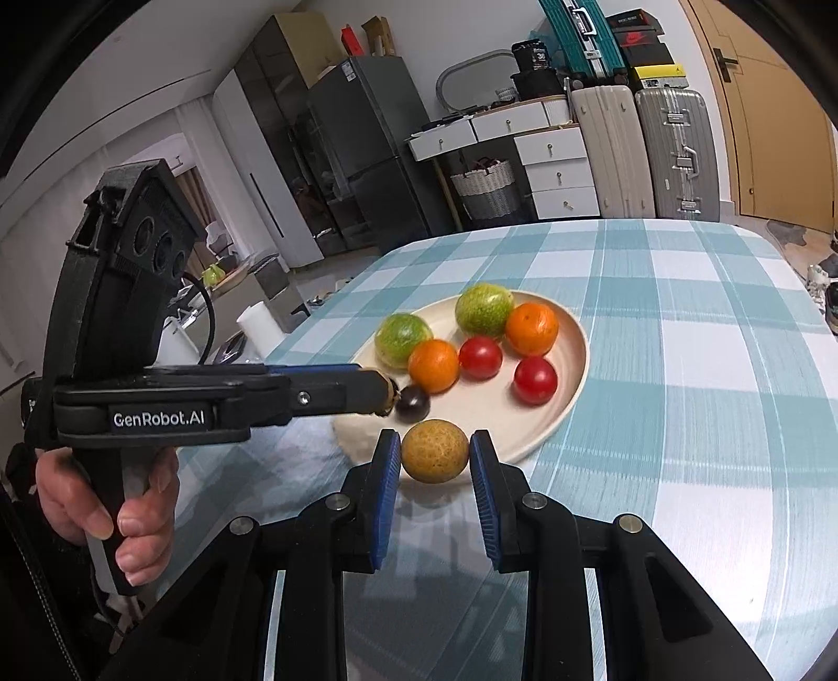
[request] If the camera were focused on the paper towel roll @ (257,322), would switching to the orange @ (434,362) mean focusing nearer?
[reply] yes
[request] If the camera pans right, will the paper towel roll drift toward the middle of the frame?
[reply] no
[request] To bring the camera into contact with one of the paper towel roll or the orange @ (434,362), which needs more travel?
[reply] the paper towel roll
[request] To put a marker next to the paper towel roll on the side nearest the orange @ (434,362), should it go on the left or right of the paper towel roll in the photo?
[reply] right
